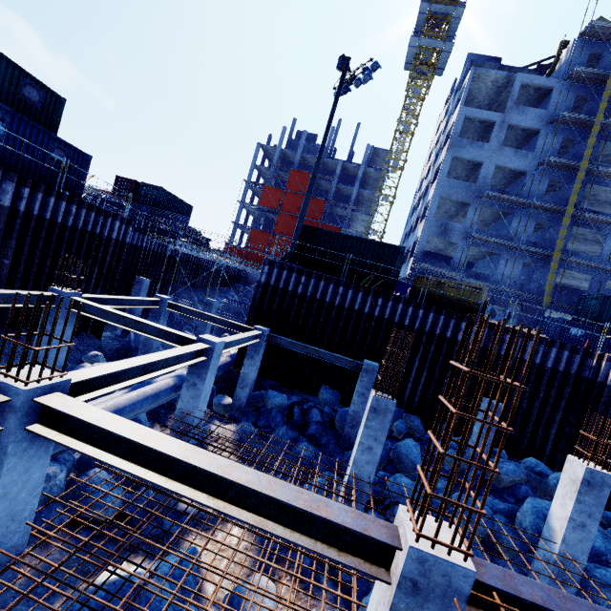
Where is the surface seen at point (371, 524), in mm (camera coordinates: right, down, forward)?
(691, 2280, 3180)

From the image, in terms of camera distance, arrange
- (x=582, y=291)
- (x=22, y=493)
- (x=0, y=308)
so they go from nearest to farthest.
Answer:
(x=22, y=493) < (x=0, y=308) < (x=582, y=291)

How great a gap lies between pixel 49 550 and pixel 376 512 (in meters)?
8.70

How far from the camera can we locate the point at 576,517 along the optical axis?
7.05m

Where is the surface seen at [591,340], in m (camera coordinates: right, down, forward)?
(21.73, 2.65, 23.22)

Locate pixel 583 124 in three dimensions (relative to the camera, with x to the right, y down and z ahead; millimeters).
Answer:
(24837, -16146, 27266)

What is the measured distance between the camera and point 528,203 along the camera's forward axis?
90.6 feet

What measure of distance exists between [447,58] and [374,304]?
148 feet

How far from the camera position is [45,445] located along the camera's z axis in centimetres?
397

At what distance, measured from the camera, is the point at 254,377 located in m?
13.7

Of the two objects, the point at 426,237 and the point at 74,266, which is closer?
the point at 74,266

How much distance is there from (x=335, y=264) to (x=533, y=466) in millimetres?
12200

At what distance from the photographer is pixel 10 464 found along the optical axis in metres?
3.58

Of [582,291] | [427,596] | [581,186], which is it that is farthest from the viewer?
[582,291]

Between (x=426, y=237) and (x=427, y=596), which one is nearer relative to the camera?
(x=427, y=596)

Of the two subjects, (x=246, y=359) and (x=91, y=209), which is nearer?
(x=246, y=359)

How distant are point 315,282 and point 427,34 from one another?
45.1m

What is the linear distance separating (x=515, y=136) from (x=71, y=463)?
4179 cm

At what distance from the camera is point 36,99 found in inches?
602

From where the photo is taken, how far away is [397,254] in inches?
628

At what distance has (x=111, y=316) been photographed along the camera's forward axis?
9.22 m

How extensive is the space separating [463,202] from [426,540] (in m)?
34.1

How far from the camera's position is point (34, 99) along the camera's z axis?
15211mm
